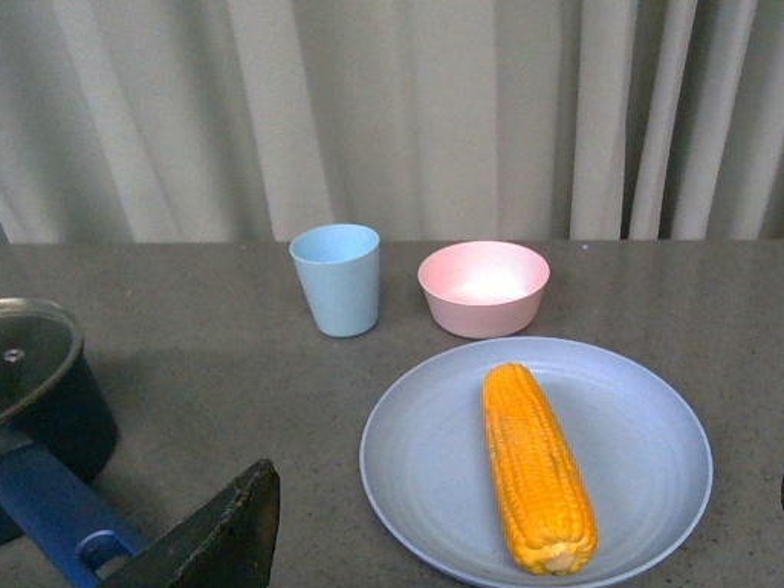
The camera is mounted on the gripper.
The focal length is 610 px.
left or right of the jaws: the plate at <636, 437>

Right.

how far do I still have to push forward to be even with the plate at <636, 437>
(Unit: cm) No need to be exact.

25cm.

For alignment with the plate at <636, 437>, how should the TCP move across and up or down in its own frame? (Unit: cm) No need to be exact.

10cm right and 20cm down.

